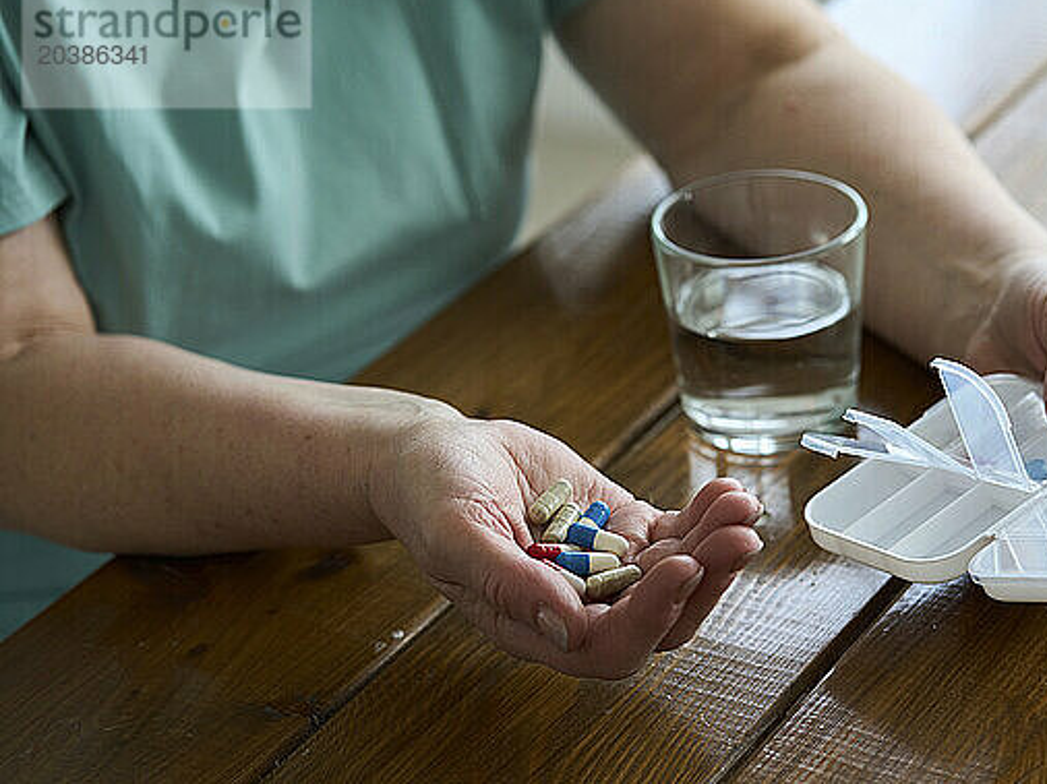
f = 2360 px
the glass of water at <762, 303> width, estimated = 7.0 cm.
the glass of water at <762, 303> longest dimension = 10.0 cm.
the glass of water at <762, 303> distance from lens = 84.6 cm.
